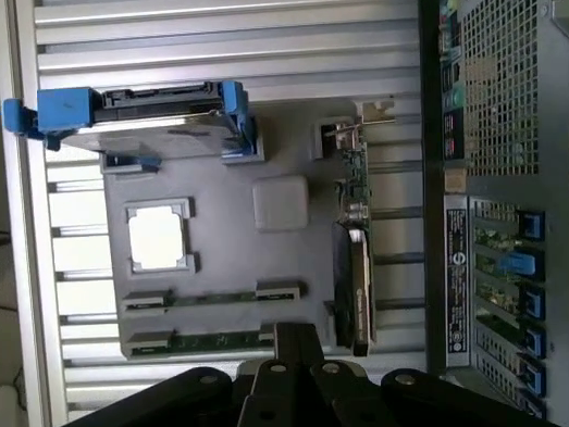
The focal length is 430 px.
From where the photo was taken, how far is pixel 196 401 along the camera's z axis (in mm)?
93

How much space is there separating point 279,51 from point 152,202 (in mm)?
166

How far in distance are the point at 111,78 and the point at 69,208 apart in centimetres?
12.0

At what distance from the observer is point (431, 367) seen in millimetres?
365

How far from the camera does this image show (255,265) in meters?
0.364

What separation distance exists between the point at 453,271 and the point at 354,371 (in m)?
0.271

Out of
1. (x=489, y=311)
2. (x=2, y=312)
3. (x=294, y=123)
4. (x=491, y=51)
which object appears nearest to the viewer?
(x=491, y=51)

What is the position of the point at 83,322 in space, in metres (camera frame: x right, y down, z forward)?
(-0.182, 0.098, 0.377)

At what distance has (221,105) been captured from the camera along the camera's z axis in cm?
20.9

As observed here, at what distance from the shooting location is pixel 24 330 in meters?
0.371

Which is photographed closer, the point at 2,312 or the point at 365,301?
the point at 365,301

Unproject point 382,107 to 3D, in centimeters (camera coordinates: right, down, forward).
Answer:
(5.4, -5.9, 23.9)

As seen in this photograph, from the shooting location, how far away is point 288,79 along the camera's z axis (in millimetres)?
363

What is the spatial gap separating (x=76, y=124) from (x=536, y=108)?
0.232m

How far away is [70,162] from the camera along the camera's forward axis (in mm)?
367

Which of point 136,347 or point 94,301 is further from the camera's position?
point 94,301

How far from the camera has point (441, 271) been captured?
14.07 inches

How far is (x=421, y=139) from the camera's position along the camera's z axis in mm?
354

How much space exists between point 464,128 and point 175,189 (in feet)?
0.752

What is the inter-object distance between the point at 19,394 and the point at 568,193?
1519 mm

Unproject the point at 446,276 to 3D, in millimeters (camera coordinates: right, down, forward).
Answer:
(132, 51, 356)

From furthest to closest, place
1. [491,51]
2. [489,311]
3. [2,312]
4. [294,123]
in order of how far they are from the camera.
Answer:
1. [2,312]
2. [294,123]
3. [489,311]
4. [491,51]
